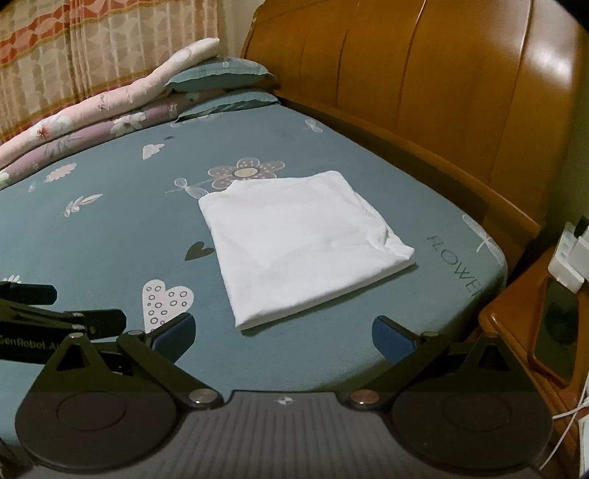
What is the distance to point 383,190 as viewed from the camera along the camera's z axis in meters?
0.476

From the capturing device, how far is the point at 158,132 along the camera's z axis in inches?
33.83

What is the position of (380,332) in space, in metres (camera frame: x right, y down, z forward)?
(0.047, 0.039, 0.125)

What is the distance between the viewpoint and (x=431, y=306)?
0.285 metres

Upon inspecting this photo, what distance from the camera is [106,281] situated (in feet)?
1.090

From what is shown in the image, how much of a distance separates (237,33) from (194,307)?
2.642m

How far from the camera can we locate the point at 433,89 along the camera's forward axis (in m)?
0.406

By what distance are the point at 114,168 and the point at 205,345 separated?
25.17 inches

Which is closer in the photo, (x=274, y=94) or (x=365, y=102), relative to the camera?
(x=365, y=102)

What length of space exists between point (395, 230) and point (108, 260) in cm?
44.3

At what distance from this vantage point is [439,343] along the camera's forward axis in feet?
0.266

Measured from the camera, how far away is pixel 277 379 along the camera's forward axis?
23.7cm

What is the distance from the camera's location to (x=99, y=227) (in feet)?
1.412

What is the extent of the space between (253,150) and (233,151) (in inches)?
1.93

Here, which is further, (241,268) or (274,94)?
(274,94)

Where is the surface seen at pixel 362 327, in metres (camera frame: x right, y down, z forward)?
(0.081, 0.078, 0.273)

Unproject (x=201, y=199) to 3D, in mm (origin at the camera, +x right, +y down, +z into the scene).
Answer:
(-143, -91, 450)

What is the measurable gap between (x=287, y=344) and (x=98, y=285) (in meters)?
0.281

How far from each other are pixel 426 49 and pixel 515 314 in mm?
506

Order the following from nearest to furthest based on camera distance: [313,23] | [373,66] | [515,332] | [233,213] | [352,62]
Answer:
[515,332], [233,213], [373,66], [352,62], [313,23]

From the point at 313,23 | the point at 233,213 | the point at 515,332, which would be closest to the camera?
the point at 515,332

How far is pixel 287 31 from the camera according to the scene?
87.6 cm

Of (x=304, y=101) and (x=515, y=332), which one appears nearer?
(x=515, y=332)
